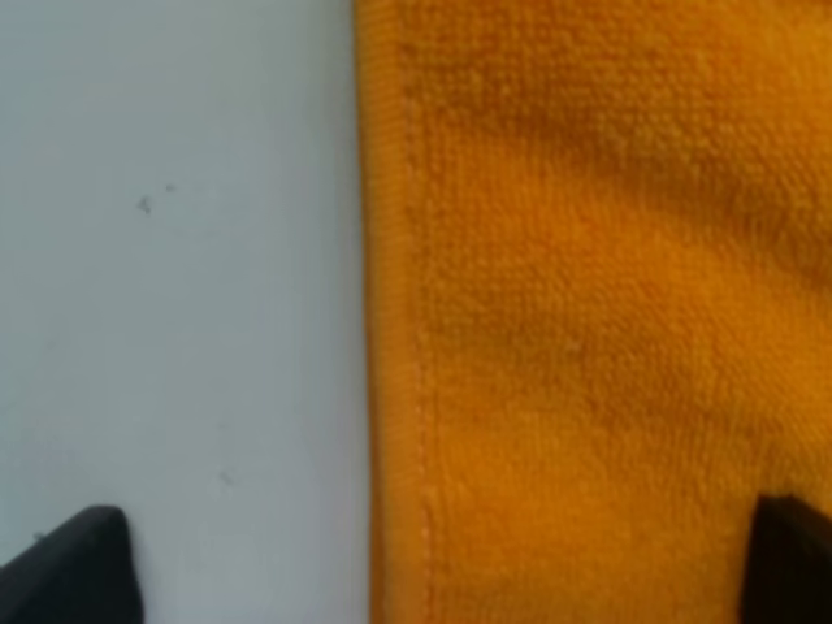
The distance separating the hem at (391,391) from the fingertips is 1.0 in.
